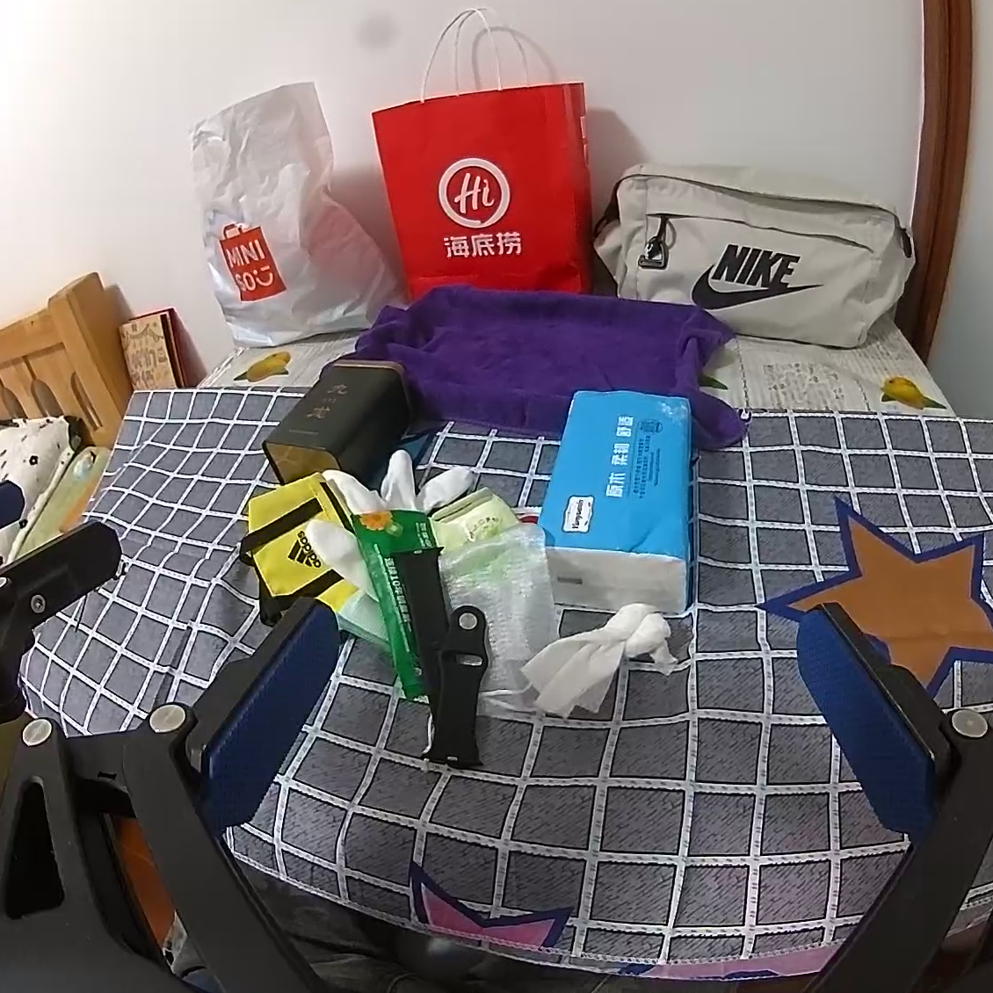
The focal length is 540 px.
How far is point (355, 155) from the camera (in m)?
0.646
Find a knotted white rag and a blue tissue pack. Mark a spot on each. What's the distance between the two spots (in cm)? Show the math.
Knotted white rag: pixel (574, 670), depth ~ 27.0 cm
Blue tissue pack: pixel (618, 499), depth ~ 31.6 cm
Difference in the image plane ~ 9.1 cm
Depth difference = 31.6 - 27.0 = 4.6 cm
Total distance = sqrt(difference in the image plane**2 + depth difference**2) = sqrt(9.1**2 + 4.6**2) = 10.2 cm
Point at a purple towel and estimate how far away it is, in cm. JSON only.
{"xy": [505, 360], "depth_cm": 55.5}
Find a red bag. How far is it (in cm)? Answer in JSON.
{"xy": [486, 173], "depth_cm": 54.6}
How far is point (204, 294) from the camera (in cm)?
79.3
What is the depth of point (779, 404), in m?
0.482
